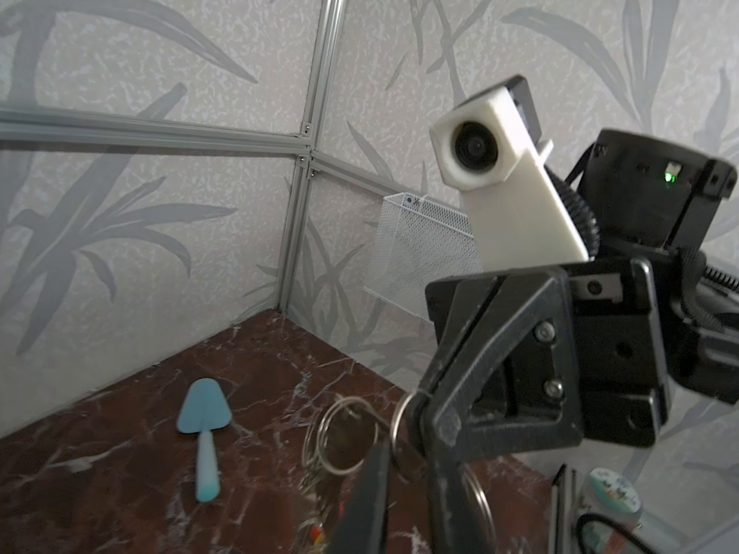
| the spot at (1, 537) depth from viewpoint | 0.439 m |
| the spot at (608, 114) depth from viewpoint | 0.515 m |
| the spot at (641, 180) depth from viewpoint | 0.172 m |
